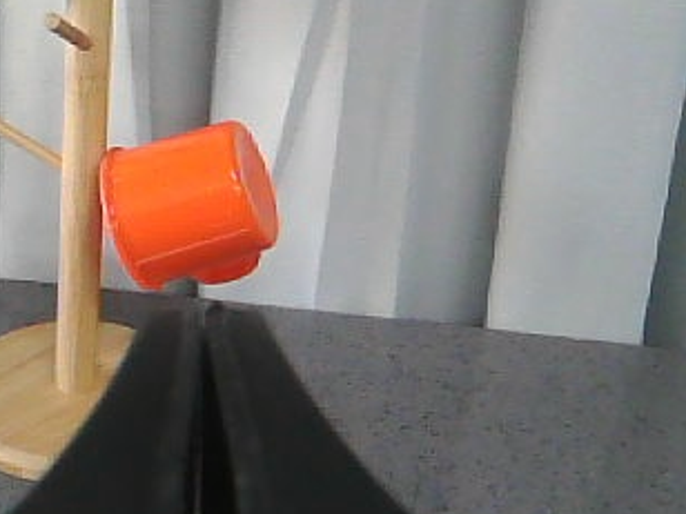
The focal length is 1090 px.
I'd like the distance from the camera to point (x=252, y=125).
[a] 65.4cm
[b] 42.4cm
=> a
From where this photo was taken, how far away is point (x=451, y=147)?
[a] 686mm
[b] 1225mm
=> a
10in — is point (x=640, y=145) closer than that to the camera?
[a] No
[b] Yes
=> a
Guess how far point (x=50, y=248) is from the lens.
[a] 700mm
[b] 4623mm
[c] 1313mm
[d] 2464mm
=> a
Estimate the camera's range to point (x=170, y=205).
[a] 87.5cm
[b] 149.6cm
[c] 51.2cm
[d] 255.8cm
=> c
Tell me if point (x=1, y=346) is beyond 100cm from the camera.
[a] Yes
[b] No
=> b
